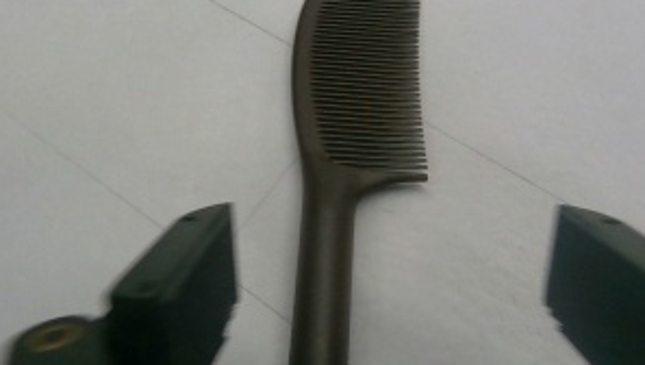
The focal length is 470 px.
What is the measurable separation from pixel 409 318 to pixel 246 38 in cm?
13.5

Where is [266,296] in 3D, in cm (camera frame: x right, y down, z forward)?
(-2.0, 4.1, 16.7)

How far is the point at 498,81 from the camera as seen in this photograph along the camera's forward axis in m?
0.192

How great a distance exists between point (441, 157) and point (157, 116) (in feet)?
0.381

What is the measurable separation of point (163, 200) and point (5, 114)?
3.22 inches

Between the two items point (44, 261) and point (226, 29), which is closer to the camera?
point (44, 261)

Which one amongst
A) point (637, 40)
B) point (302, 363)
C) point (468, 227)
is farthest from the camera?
point (637, 40)

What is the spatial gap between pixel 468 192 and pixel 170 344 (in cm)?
13.4

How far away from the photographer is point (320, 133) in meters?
0.181

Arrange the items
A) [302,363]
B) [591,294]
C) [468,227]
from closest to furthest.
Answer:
1. [591,294]
2. [302,363]
3. [468,227]

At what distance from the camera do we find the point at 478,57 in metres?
0.197

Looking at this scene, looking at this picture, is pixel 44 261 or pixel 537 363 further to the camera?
pixel 44 261

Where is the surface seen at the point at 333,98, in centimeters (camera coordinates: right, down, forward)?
(0.5, -3.2, 18.7)

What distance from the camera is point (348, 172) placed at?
6.84 inches

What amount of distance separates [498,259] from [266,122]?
0.104 m

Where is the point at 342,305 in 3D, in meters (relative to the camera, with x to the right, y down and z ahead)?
(0.007, 0.041, 0.157)

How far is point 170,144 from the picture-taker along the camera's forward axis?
0.634 ft

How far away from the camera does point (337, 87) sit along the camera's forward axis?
188 millimetres

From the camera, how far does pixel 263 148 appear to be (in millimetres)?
189

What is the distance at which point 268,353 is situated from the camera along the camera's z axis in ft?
0.523

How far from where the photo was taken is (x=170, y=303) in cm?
6.7

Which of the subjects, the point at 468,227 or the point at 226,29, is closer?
the point at 468,227

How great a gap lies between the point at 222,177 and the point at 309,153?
0.036 m
